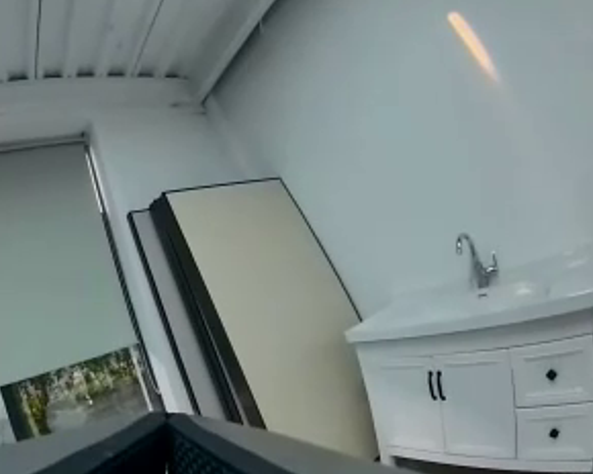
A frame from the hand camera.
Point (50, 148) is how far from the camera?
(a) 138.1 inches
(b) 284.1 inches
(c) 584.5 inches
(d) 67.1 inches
d
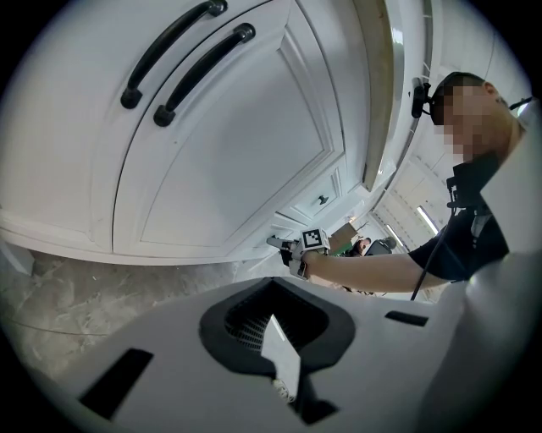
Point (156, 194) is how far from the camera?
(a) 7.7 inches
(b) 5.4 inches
b
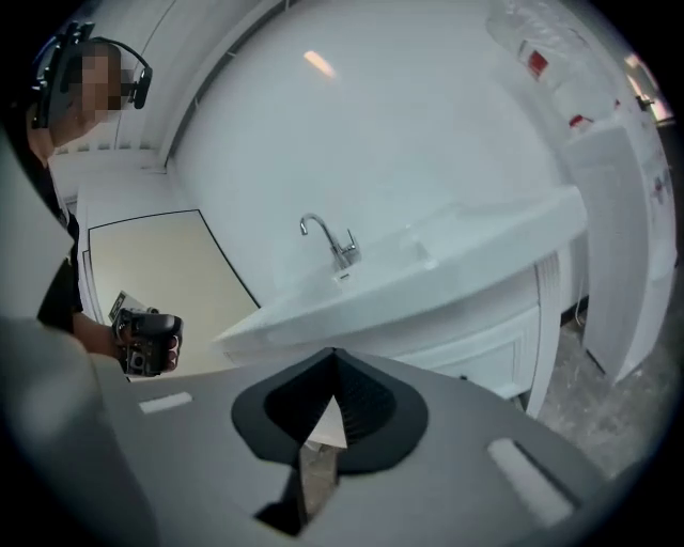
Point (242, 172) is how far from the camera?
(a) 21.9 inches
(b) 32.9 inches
b
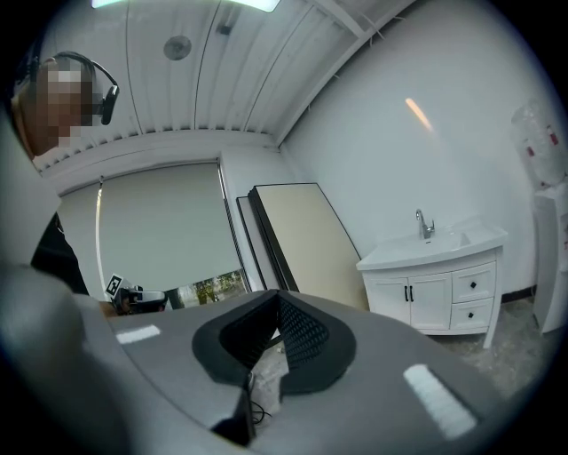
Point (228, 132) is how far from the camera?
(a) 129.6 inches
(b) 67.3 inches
b
